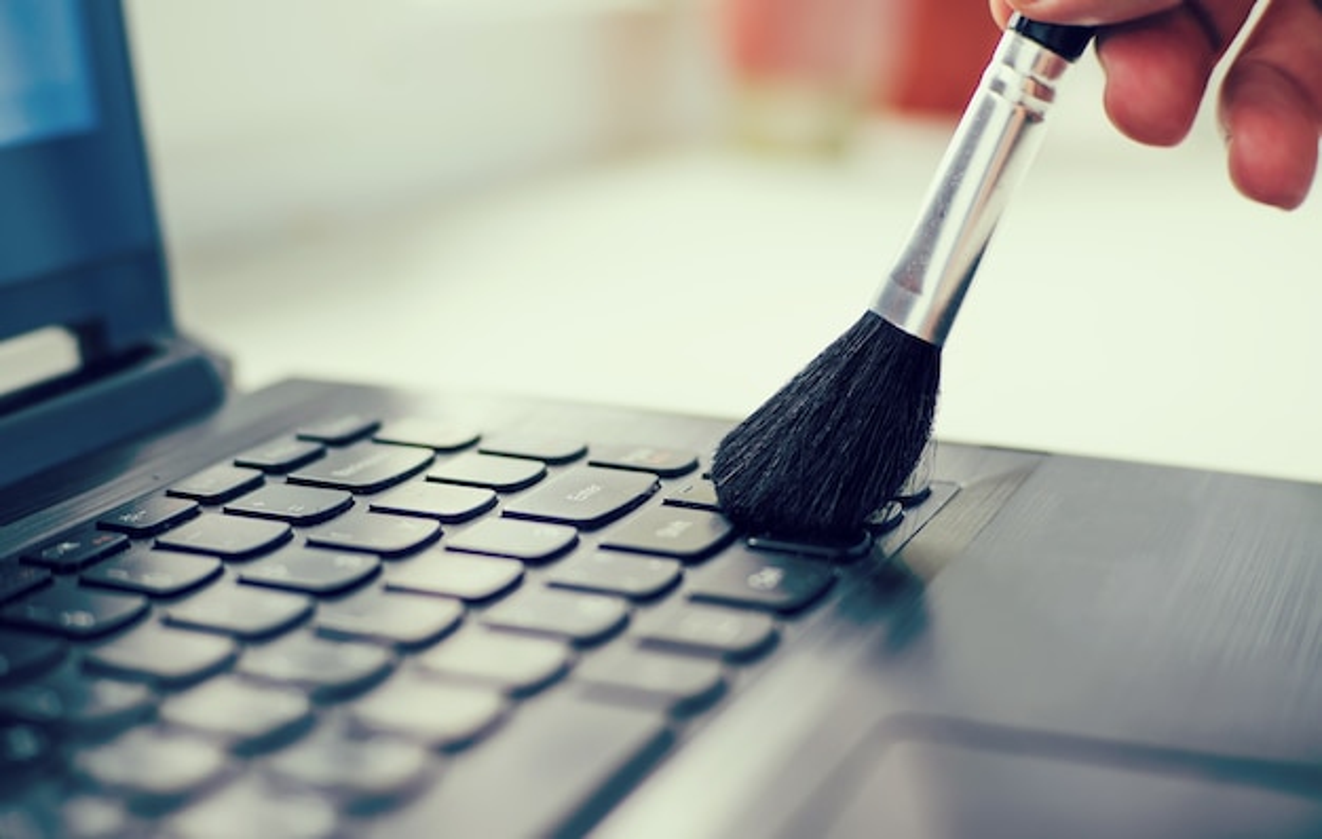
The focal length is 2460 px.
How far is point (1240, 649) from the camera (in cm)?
32.3
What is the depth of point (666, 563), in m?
0.334
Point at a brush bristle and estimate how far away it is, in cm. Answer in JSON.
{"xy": [833, 436], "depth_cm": 36.6}
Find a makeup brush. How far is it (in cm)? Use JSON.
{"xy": [902, 328], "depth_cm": 37.1}
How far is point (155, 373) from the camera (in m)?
0.422
